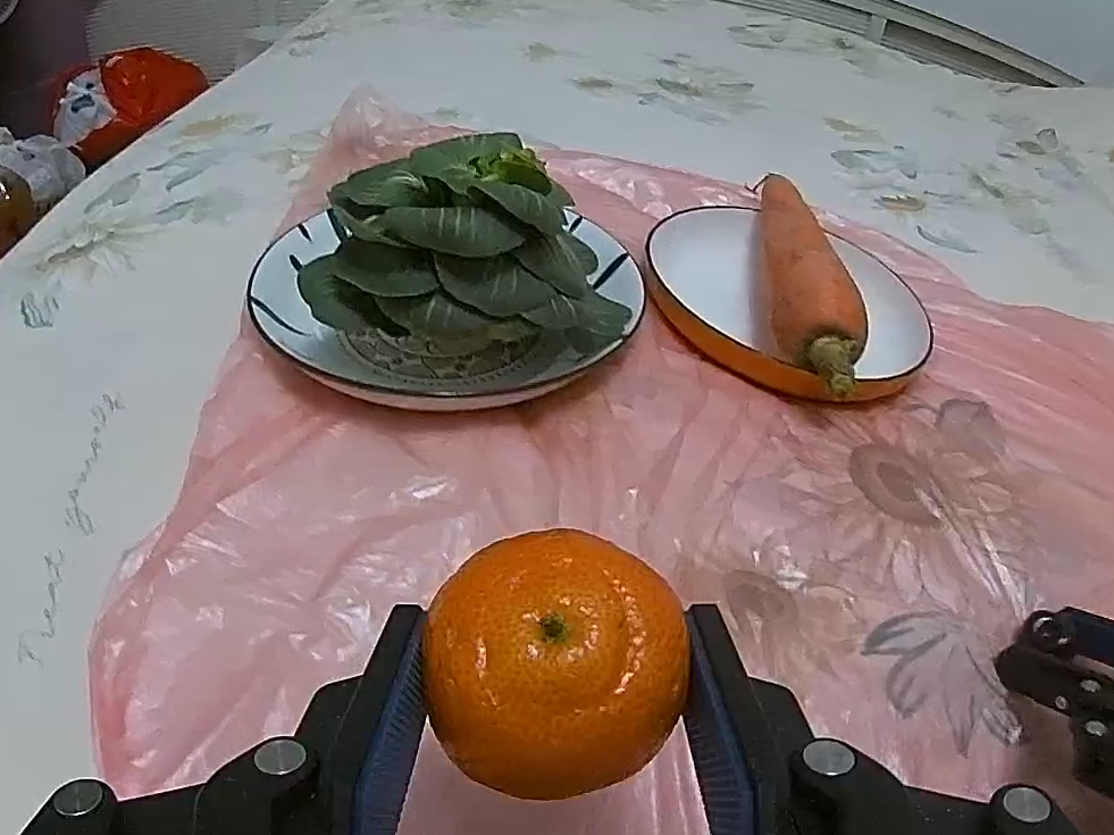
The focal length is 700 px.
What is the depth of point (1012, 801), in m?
0.060
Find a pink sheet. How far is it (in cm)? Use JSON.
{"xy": [1058, 459], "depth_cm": 31.3}
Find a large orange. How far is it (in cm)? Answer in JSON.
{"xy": [554, 639], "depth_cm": 9.5}
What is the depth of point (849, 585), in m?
0.245
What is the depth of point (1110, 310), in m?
0.470
